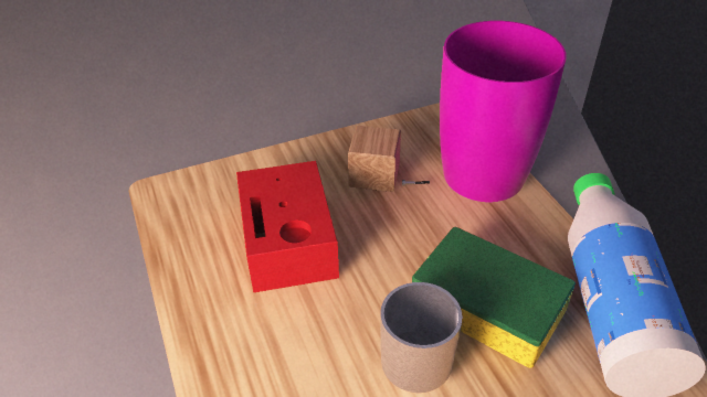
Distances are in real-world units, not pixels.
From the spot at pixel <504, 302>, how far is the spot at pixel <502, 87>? 16 cm.
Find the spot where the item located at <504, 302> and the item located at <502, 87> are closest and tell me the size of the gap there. 6 cm.
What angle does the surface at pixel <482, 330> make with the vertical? 0 deg.
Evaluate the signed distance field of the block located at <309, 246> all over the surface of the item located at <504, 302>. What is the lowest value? 6 cm.
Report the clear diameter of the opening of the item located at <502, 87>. 9 cm.
